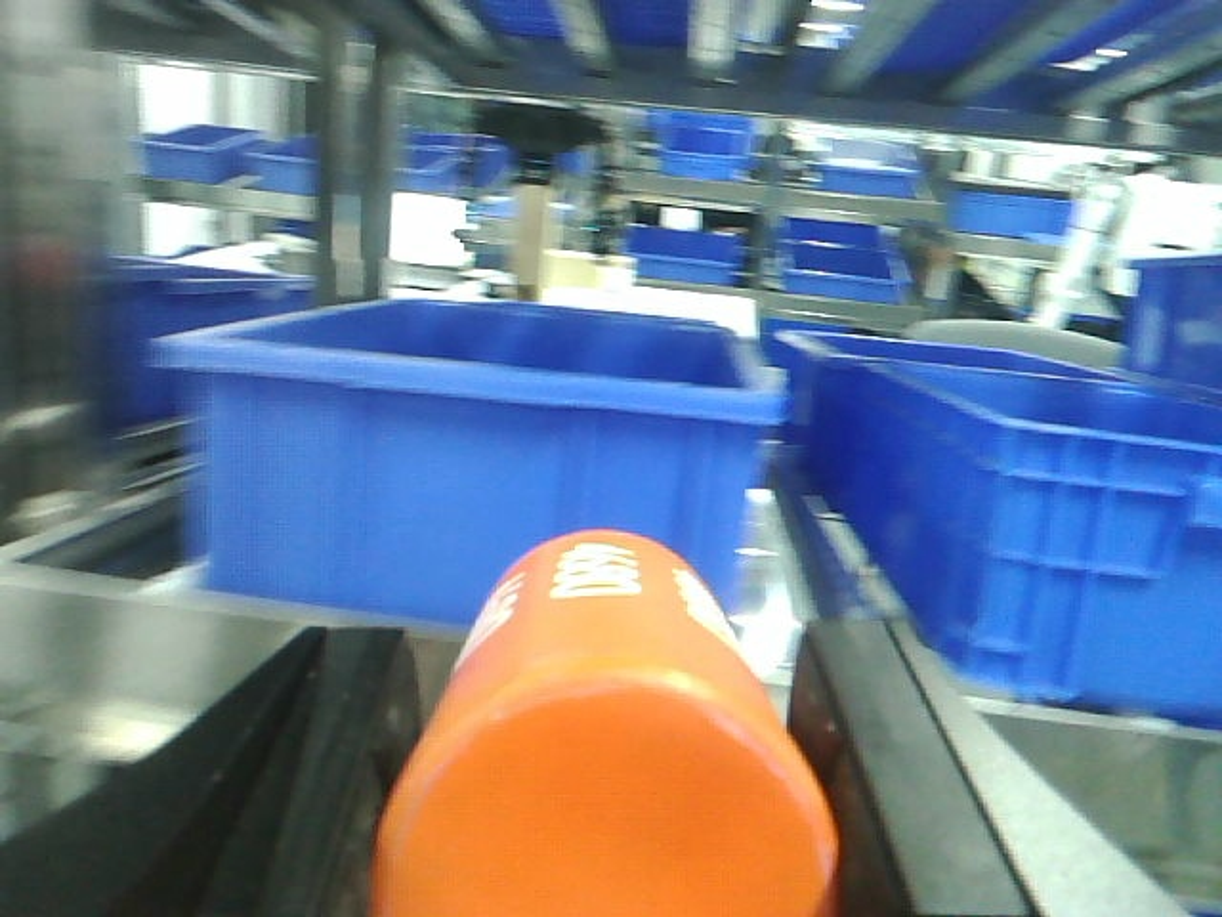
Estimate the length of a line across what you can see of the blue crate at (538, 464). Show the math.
Actual span ≈ 31.7 cm
Endpoints: (206, 458), (758, 468)
Apparent span = sqrt((758 - 206)^2 + (468 - 458)^2) = 552 px
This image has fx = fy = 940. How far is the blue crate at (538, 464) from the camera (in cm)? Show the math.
Distance = focal length * actual span / apparent span = 940 * 31.7 / 552 = 54.0 cm
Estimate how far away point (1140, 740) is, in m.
0.561
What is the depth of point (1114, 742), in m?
0.562
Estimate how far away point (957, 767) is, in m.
0.083
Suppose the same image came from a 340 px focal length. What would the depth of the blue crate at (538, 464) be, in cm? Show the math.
Distance = focal length * actual span / apparent span = 340 * 31.7 / 552 = 19.5 cm
